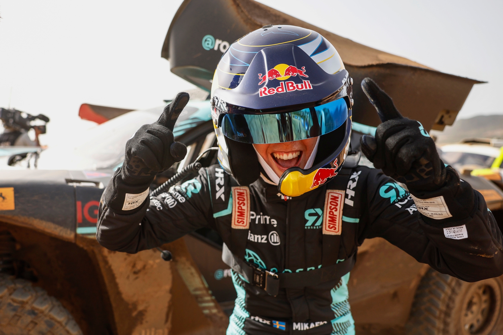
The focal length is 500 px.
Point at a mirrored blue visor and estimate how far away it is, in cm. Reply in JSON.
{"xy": [285, 124], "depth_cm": 92.6}
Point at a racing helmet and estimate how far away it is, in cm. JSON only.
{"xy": [281, 103], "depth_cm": 91.7}
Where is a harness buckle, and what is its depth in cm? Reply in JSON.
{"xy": [266, 281], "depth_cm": 97.6}
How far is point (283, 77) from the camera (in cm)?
95.2
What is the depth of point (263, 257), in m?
1.001
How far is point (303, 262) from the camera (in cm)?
98.5
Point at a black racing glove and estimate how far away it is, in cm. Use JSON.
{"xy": [146, 159], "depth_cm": 85.9}
